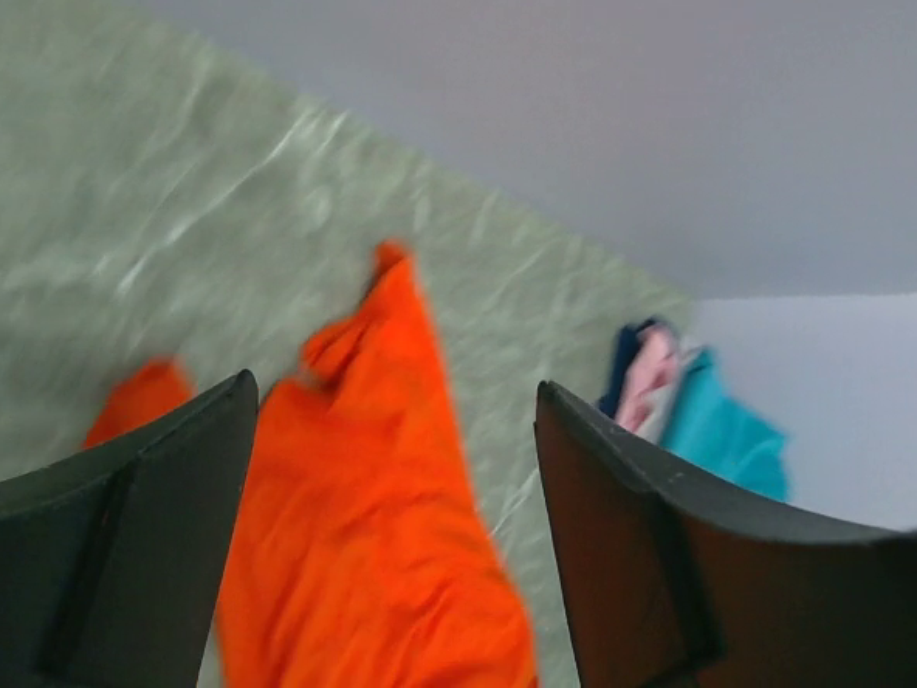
Q: How far is the orange cloth located at [364, 580] in front of your fingers, counting only the gripper's forward direction? Report lengths in mm.
A: roughly 48 mm
Q: Determine the left-right offset of the orange cloth located at [364, 580] from the fingertips. Report lengths in mm.
A: 33 mm left
